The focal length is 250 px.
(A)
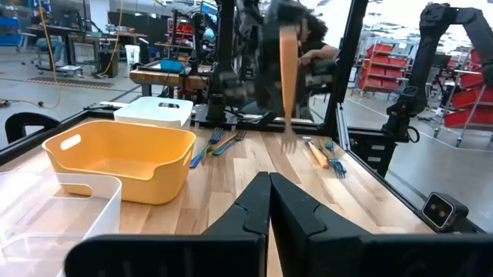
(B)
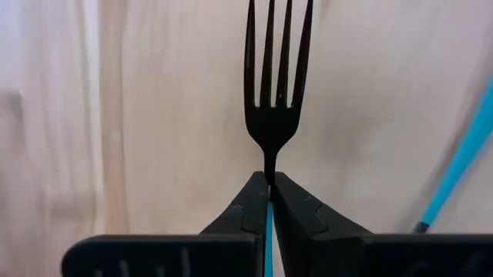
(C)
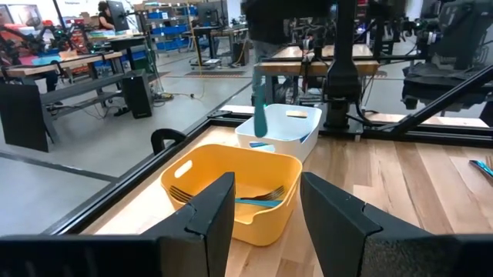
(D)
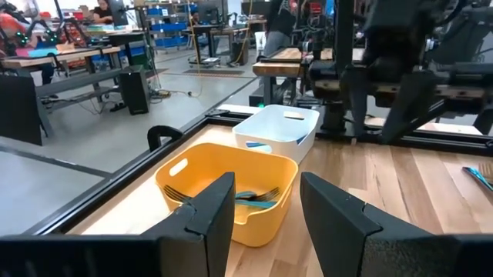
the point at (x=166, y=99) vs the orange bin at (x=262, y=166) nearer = orange bin at (x=262, y=166)
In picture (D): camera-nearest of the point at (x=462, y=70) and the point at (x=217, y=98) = point at (x=462, y=70)
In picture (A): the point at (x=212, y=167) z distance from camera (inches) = 21
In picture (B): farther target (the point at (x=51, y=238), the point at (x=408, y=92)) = point at (x=51, y=238)
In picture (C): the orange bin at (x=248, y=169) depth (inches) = 18
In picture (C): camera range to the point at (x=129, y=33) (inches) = 161
